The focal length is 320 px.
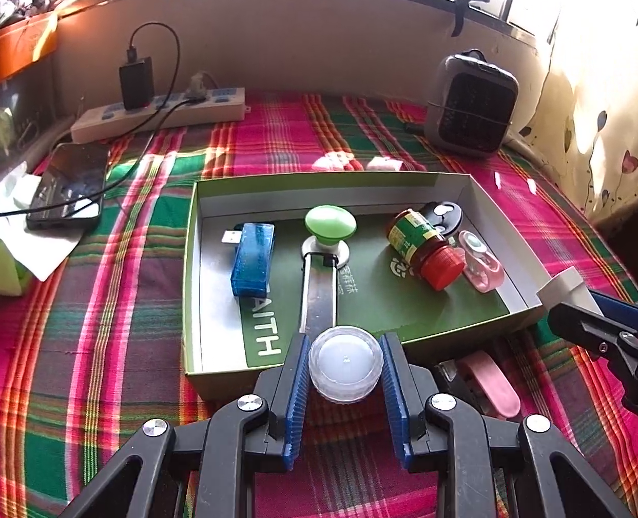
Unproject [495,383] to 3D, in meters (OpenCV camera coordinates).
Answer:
(0.095, 0.068, 0.143)

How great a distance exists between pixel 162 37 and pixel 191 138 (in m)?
0.24

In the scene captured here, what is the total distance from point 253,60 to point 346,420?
0.51 meters

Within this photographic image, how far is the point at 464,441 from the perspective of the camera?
60 mm

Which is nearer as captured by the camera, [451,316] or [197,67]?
[451,316]

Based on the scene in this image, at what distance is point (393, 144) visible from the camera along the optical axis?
14.75 inches

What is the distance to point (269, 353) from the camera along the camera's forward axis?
169 mm

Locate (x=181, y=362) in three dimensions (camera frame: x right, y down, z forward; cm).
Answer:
(-7.8, 5.8, 16.0)

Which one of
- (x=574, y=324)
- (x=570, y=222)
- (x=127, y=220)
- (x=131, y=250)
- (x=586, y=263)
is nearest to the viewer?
(x=574, y=324)

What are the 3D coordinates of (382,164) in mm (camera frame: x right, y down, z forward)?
(67, -102, 326)

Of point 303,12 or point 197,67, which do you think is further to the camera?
point 197,67

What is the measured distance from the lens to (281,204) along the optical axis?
247 millimetres

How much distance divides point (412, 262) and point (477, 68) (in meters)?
0.28

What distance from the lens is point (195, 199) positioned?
212 millimetres

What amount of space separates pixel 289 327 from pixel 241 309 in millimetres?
32

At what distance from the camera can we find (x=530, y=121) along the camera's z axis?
1.595 ft

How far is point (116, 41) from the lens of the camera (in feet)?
1.14

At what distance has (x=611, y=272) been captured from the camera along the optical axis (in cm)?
26.0

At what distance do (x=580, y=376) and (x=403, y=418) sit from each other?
20.8cm

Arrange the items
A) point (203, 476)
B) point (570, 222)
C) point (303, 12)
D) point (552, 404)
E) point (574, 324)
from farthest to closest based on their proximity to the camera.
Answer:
point (303, 12) → point (570, 222) → point (552, 404) → point (574, 324) → point (203, 476)

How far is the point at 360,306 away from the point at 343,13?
462 millimetres

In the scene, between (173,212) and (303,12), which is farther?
(303,12)

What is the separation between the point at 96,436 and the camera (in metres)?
0.12
